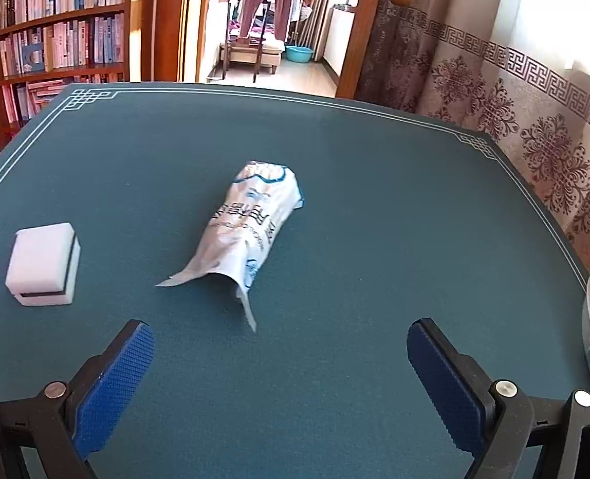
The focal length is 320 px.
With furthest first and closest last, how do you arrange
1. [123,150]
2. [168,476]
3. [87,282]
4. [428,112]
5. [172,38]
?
[172,38] → [428,112] → [123,150] → [87,282] → [168,476]

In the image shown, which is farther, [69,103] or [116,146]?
[69,103]

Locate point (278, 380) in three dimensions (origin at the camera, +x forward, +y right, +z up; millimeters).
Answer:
(169, -9, -81)

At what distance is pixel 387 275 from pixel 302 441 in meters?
0.140

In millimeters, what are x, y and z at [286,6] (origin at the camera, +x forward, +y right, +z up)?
(2005, -49, 1833)

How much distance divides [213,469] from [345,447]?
0.235 ft

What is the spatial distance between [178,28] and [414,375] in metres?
1.401

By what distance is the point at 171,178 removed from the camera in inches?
10.56

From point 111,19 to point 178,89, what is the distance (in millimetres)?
909

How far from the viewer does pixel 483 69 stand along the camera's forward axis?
1.825 feet

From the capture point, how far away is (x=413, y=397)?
17.3 cm

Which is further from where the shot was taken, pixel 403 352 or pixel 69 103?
pixel 69 103

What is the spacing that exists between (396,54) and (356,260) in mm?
805

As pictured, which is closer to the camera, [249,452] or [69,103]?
[249,452]

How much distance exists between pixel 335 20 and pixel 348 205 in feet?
13.498

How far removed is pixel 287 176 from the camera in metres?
0.229

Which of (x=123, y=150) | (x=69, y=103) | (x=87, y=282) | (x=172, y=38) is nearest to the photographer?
(x=87, y=282)

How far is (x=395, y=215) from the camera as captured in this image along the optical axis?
29.4 cm

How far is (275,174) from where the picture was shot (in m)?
0.226

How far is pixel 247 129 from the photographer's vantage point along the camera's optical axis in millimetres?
349

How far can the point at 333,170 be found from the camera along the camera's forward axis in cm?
32.3

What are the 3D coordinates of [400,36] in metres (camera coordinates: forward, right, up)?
(0.734, 0.309, 0.577)

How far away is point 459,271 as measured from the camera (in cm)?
25.8
